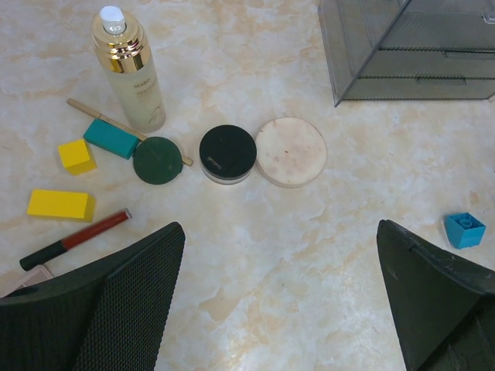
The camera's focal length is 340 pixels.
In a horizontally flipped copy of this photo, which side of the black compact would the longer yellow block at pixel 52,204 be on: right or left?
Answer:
right
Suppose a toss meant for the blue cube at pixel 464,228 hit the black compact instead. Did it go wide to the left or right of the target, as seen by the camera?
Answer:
left
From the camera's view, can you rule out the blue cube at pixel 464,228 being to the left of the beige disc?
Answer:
yes
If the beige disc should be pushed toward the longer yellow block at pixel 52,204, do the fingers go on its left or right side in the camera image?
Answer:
right
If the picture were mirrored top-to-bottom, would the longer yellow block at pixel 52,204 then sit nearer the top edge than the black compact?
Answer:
yes
